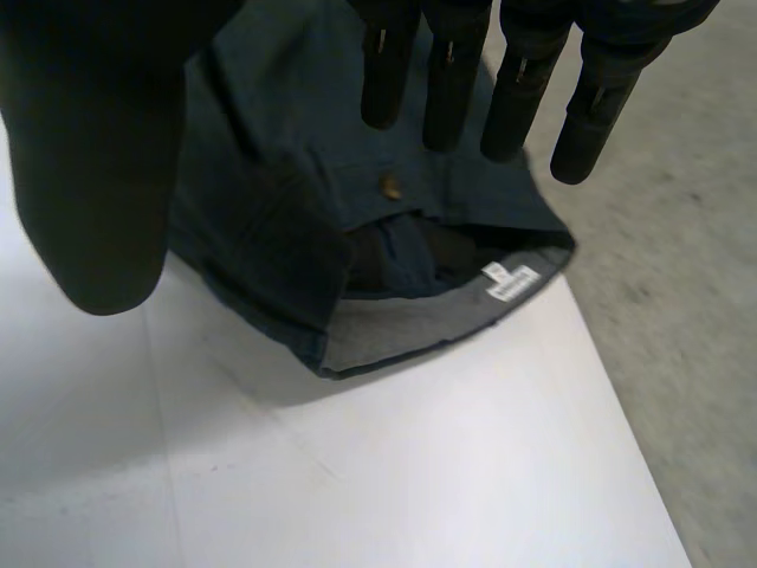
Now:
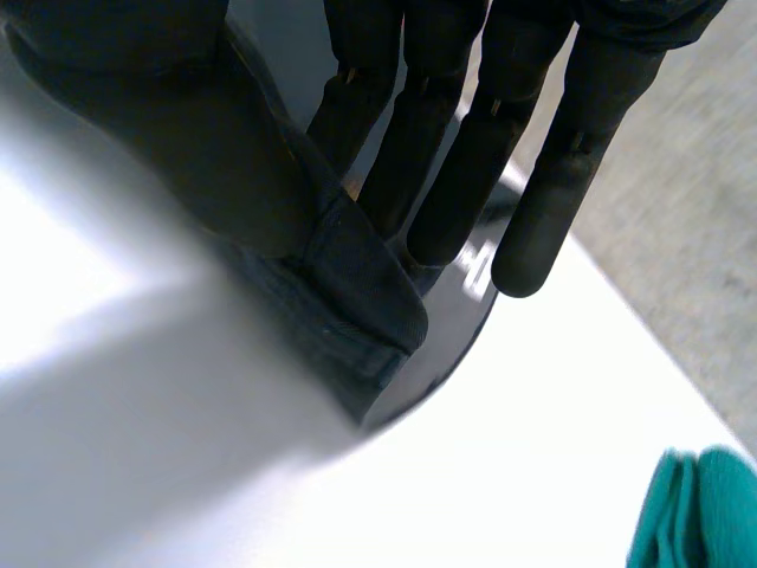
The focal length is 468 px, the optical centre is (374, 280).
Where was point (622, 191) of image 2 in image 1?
[663, 325]
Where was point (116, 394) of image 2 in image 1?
[31, 372]
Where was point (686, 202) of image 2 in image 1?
[729, 358]
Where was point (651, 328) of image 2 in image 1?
[657, 478]
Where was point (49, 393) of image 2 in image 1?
out of view
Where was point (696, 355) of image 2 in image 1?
[700, 526]
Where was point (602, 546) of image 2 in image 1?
out of view
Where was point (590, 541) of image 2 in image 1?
out of view
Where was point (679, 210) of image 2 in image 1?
[720, 363]
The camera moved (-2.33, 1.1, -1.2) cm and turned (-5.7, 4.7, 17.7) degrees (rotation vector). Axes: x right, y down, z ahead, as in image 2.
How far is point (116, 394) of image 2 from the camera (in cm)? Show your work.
Match in image 1: (31, 372)
Lens distortion: small
With the camera's turn undone = (31, 372) rotated by (5.7, -4.7, -17.7) degrees = (19, 438)
Shift in x = 19 − 116 = -97 px
Pixels from centre = 19 − 374 = -355 px
Depth = (focal length × move right − pixels from centre × move ahead) ÷ shift = (468 × (-2.33) − (-355) × (-1.2)) ÷ (-97) = (-1090.44 − 426) ÷ (-97) = -1516.44 ÷ (-97) = 15.6 cm
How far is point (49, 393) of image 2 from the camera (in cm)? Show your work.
Match in image 1: out of view, so can't triangulate
Estimated depth ≈ 14.4 cm
